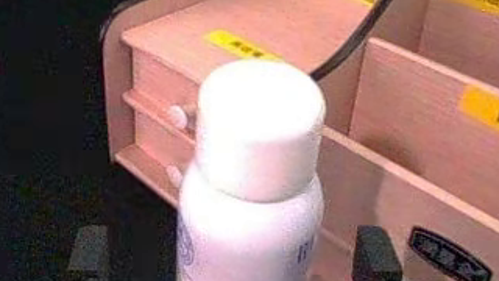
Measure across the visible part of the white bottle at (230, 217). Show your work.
Real size: about 4.1 cm
Edge pixels: (178, 216), (320, 221)
Apparent size = sqrt((320 - 178)^2 + (221 - 216)^2) = 142 px
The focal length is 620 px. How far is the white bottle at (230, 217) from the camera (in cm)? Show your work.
Distance from the camera = focal length * real size / apparent size = 620 * 4.1 / 142 = 17.9 cm
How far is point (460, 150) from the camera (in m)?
0.264
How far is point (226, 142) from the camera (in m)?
0.160
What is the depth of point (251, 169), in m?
0.161
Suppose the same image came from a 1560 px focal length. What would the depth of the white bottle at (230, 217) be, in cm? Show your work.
Distance from the camera = focal length * real size / apparent size = 1560 * 4.1 / 142 = 45.0 cm
